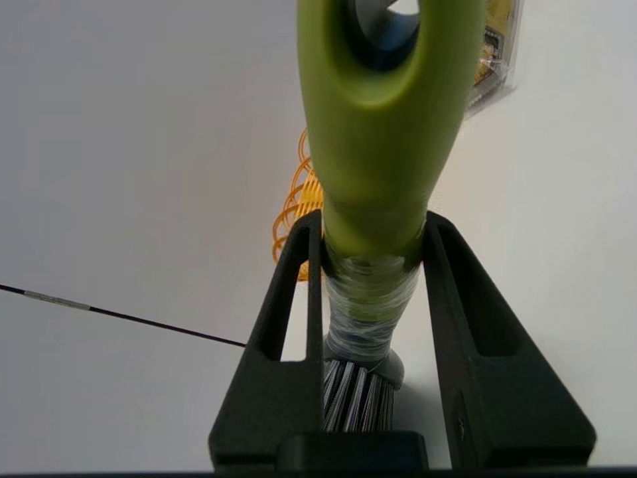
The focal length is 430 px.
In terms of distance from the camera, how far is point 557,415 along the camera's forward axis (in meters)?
0.06

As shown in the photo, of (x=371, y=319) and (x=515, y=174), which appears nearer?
(x=371, y=319)

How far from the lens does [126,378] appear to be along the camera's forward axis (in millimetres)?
381

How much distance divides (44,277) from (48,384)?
8.6 centimetres

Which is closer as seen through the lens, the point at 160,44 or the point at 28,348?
the point at 28,348

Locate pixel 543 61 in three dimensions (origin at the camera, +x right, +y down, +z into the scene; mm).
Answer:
(143, -113, 264)

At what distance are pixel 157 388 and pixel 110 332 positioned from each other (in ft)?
0.22

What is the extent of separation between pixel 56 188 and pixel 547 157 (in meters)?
0.37

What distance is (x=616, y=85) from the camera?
0.21m

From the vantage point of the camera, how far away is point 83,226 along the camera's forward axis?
37.2 cm

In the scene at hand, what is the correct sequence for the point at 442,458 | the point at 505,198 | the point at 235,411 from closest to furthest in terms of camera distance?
the point at 235,411 → the point at 442,458 → the point at 505,198

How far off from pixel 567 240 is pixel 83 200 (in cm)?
36.6

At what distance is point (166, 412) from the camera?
1.298 ft

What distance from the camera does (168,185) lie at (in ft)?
1.34

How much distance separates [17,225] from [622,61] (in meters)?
0.43

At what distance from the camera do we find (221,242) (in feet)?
1.42

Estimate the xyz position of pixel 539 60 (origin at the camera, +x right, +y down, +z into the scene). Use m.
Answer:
(0.143, -0.115, 0.267)

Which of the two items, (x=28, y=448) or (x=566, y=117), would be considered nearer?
(x=566, y=117)

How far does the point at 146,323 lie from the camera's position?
39.5 centimetres

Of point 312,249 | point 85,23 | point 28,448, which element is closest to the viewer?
point 312,249

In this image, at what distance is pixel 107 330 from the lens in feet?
1.24

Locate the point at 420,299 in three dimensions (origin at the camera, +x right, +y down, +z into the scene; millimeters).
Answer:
(69, 41, 286)
